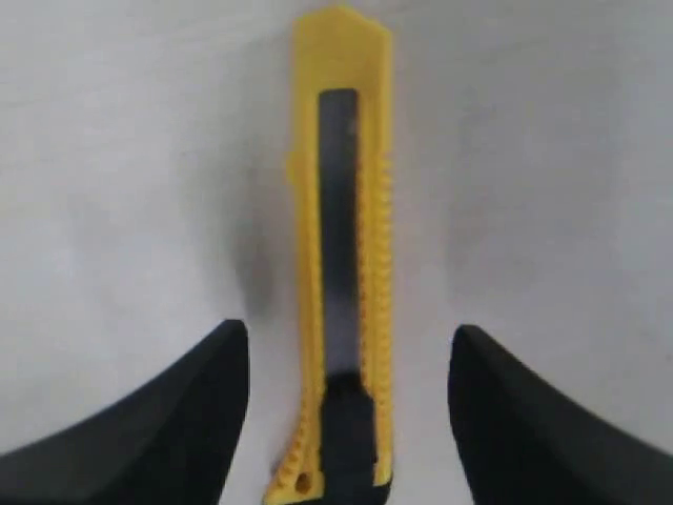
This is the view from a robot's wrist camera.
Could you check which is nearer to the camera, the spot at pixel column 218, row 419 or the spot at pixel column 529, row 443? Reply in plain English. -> Going with the spot at pixel column 529, row 443.
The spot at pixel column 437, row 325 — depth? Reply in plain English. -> Close to 14.7 centimeters.
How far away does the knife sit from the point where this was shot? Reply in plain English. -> Roughly 12.7 centimeters.
